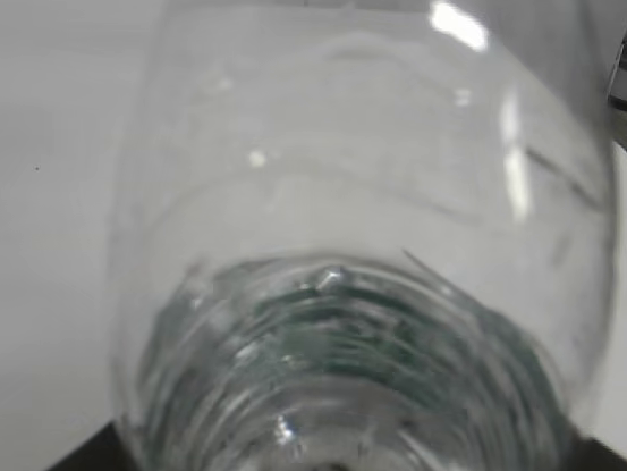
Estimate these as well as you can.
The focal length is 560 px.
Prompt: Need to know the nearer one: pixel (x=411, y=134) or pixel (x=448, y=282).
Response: pixel (x=448, y=282)

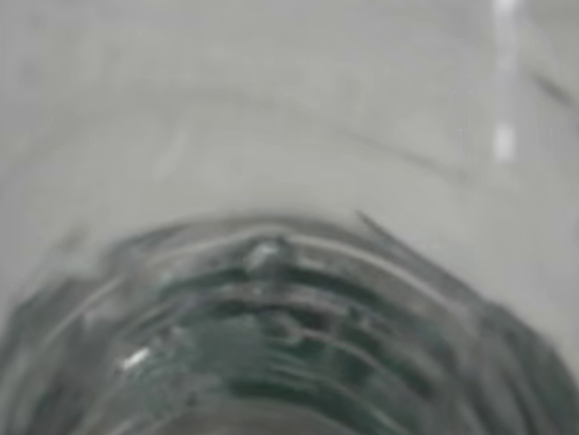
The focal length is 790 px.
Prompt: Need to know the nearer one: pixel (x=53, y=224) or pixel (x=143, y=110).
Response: pixel (x=53, y=224)

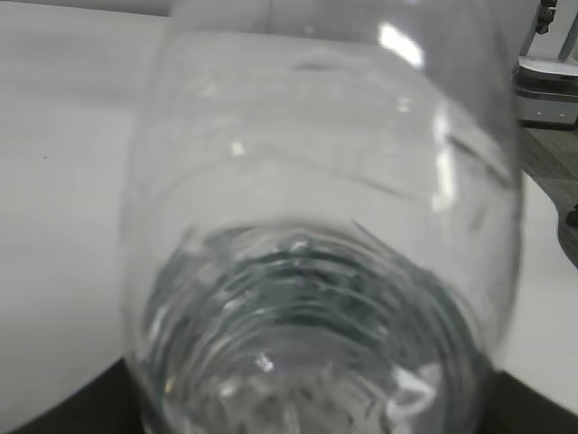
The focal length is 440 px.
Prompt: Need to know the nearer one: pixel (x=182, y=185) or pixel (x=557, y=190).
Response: pixel (x=182, y=185)

